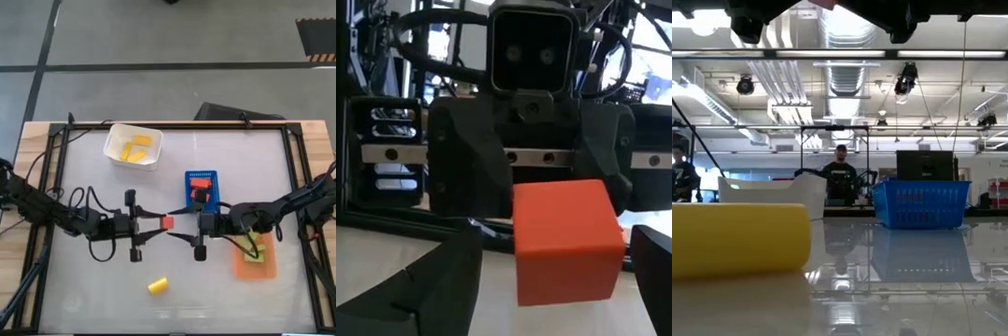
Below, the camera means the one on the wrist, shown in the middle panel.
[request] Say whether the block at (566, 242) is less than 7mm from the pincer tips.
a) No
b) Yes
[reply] a) No
